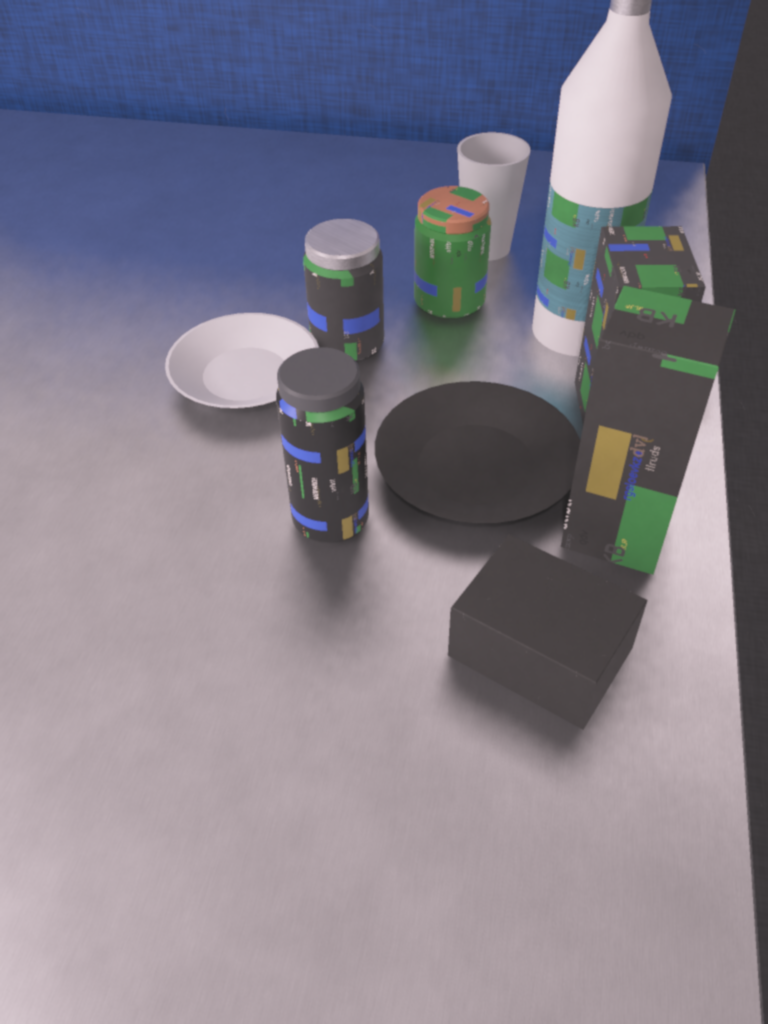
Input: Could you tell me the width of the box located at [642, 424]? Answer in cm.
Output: Roughly 7 centimeters
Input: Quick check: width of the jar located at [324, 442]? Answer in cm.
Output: Roughly 6 centimeters
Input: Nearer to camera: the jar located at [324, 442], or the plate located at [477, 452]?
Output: The jar
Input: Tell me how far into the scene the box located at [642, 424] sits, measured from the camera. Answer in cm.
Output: Roughly 61 centimeters
